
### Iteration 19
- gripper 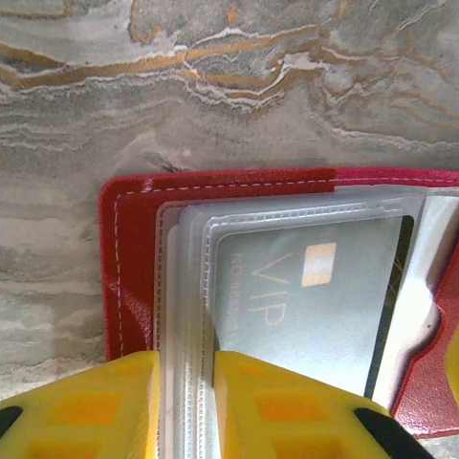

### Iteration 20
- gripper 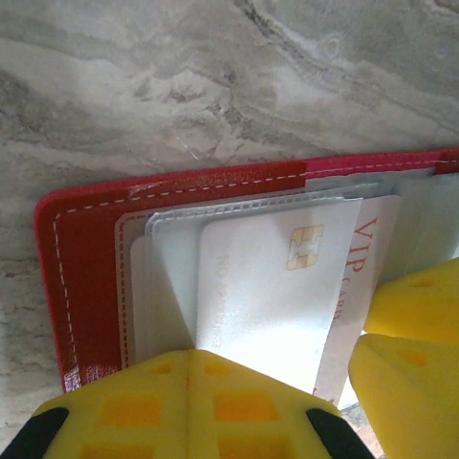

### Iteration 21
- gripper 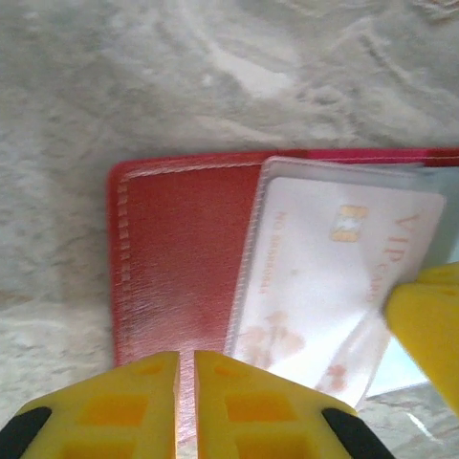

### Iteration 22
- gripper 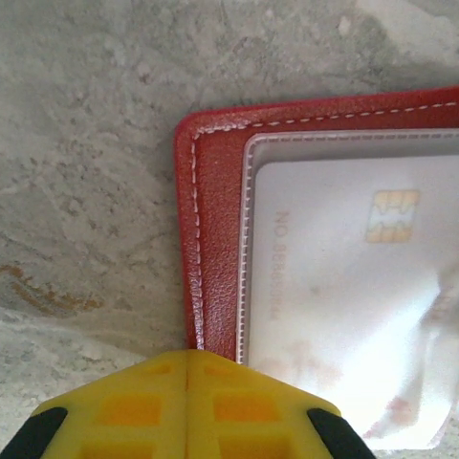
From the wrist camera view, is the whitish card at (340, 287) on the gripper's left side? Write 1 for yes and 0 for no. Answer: 0
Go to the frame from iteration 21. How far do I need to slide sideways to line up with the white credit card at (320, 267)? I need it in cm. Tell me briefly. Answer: 4.2 cm right, approximately.
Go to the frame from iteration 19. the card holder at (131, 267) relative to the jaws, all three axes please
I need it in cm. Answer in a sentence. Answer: You'd move 1.3 cm left, 2.7 cm up and 0.5 cm forward.
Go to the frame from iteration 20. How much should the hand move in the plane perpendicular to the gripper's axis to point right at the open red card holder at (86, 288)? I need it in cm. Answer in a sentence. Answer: Move 2.0 cm left and 2.8 cm up.
